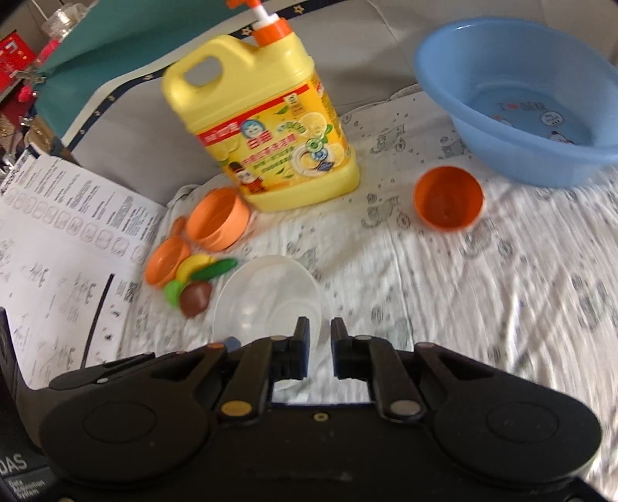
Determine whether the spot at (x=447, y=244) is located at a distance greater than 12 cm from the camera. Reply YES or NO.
YES.
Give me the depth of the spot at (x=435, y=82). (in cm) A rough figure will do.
22 cm.
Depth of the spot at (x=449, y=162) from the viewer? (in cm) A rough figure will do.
29 cm.
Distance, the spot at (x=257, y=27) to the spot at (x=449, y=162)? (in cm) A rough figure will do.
25 cm.
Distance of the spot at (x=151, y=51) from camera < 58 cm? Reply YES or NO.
YES.
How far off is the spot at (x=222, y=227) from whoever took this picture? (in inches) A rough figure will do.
14 in.
